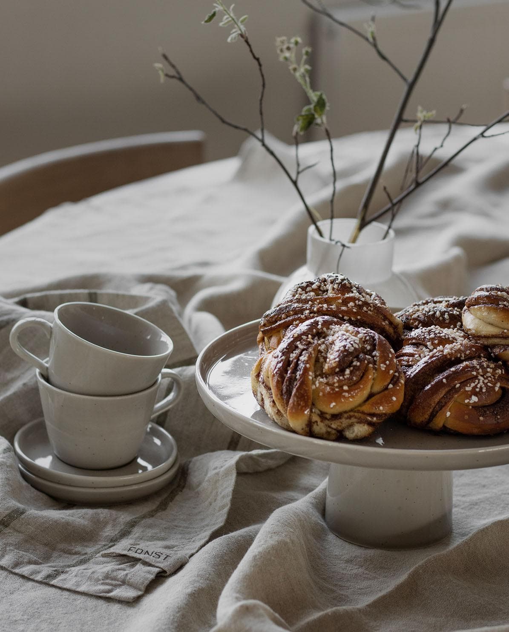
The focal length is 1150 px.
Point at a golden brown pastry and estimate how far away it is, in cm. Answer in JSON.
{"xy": [328, 380], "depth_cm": 75.4}
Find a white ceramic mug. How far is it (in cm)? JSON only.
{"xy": [98, 350], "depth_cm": 84.7}
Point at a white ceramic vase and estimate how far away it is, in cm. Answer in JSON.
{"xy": [354, 261], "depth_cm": 98.9}
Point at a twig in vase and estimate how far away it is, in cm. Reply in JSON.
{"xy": [308, 110], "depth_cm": 99.3}
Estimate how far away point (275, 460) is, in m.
0.926
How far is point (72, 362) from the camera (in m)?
0.860
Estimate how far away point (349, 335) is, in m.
0.776
